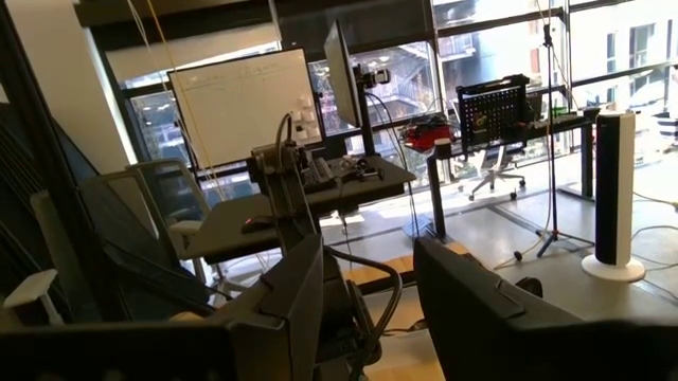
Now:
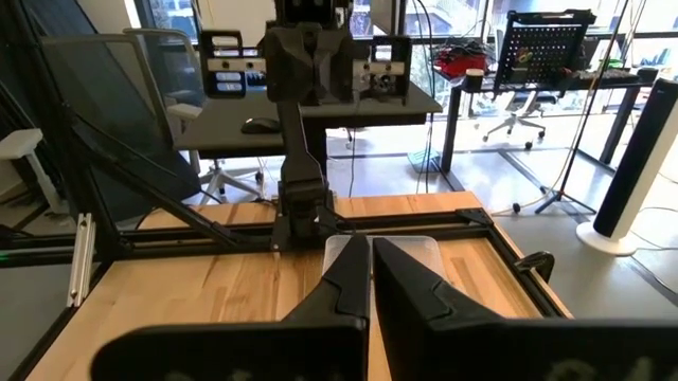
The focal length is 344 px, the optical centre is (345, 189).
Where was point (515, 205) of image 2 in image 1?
[516, 254]
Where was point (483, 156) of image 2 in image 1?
[474, 213]
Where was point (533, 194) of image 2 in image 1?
[530, 239]
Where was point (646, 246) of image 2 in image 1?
[653, 266]
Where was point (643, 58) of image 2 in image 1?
[587, 101]
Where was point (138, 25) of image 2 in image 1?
[135, 161]
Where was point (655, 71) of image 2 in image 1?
[597, 110]
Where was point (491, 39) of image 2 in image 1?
[451, 111]
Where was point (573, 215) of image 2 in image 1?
[574, 251]
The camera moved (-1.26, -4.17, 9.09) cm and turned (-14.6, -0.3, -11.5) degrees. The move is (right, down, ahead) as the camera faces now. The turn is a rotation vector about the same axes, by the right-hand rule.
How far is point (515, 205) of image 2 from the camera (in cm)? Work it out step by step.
Same point in image 1: (516, 254)
Lens distortion: small
Corrected for the turn = (516, 254) rotated by (14.6, 0.3, 11.5) degrees = (506, 198)
Shift in x = 506 - 515 = -9 px, too small to triangulate
Depth by eye: about 230.7 cm
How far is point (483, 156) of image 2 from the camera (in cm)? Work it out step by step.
Same point in image 1: (474, 213)
Lens distortion: small
Corrected for the turn = (474, 213) rotated by (14.6, 0.3, 11.5) degrees = (478, 151)
Shift in x = 478 - 483 = -5 px, too small to triangulate
Depth by eye: about 305.9 cm
